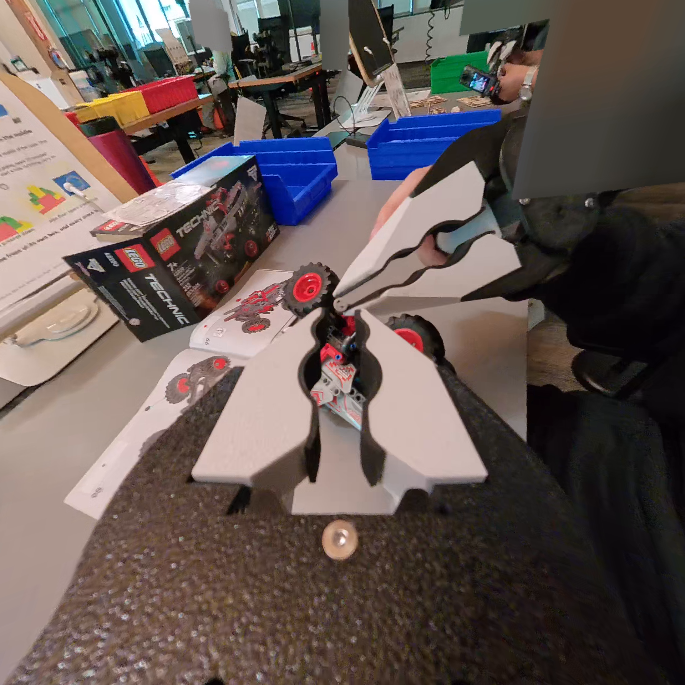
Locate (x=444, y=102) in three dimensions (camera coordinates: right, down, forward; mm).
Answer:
(426, -1008, 1206)

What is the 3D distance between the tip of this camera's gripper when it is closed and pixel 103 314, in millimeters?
511

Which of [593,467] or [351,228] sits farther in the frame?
[351,228]

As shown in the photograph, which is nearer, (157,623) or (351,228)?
(157,623)

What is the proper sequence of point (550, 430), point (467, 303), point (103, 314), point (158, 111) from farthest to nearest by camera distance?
point (158, 111) > point (103, 314) > point (467, 303) > point (550, 430)

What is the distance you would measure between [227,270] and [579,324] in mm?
466

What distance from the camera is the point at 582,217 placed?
161 millimetres

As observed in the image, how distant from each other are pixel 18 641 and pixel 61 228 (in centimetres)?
41.9

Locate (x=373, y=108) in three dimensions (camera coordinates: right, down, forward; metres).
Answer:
(0.142, -1.077, 1.321)

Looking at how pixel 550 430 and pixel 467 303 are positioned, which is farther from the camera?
pixel 467 303

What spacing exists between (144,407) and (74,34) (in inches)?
289.66

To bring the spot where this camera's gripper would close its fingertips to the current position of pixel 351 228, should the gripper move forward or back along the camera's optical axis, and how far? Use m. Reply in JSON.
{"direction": "forward", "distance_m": 0.404}

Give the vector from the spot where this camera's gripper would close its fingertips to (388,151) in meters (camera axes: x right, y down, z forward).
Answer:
(0.104, -0.416, 0.495)

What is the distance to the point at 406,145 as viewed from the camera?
2.055 feet

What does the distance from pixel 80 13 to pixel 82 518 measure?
7.58 meters

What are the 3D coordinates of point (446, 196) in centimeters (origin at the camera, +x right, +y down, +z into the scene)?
(5.5, -7.8, 15.3)

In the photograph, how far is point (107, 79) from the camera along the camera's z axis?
5.906 feet

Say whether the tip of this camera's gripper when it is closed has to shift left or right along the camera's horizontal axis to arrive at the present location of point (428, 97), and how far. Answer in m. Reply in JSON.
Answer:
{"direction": "right", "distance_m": 0.382}

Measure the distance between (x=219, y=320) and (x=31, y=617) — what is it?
12.30 inches

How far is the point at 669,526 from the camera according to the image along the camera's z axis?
0.18 m

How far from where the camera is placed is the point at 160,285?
0.38 m

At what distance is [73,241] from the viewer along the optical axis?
0.38 m

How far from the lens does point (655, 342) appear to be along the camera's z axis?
26.6 centimetres

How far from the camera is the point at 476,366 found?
0.32m

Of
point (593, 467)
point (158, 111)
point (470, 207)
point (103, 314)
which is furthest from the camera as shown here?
point (158, 111)

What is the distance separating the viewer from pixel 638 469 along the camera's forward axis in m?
0.22

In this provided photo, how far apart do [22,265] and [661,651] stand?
647mm
